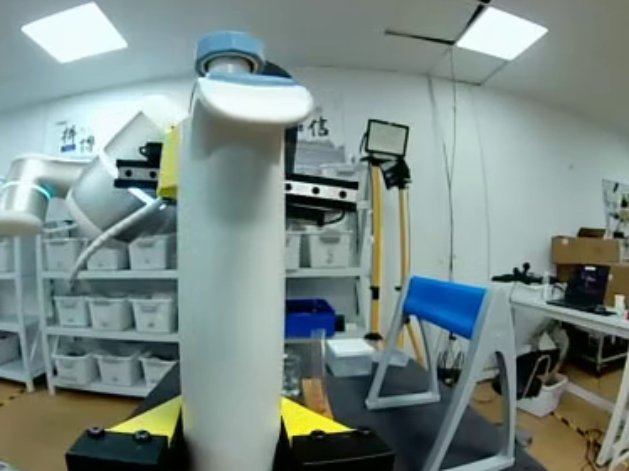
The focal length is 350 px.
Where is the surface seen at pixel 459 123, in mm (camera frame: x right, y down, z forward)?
(1371, -1022, 2960)

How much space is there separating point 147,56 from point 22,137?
1556 mm

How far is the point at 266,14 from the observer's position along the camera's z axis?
2060mm

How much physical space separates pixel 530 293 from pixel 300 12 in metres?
2.368

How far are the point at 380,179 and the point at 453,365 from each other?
1665 millimetres

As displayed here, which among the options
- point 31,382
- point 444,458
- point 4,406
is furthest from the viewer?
point 31,382

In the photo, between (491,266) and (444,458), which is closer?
(444,458)

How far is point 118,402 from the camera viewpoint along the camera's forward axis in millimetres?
2009

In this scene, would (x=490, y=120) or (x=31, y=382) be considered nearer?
(x=31, y=382)

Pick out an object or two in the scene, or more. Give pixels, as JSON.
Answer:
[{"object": "pipette", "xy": [229, 264]}]

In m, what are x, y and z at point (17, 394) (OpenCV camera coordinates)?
(-2.193, 1.194, 1.776)

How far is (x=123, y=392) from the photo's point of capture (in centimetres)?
202.0

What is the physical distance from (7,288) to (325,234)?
2931 millimetres

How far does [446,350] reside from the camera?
9.096 ft

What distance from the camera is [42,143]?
2.506 m

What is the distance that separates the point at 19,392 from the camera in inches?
70.76

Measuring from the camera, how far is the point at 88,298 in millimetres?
2069

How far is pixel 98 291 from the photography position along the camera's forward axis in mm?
2468
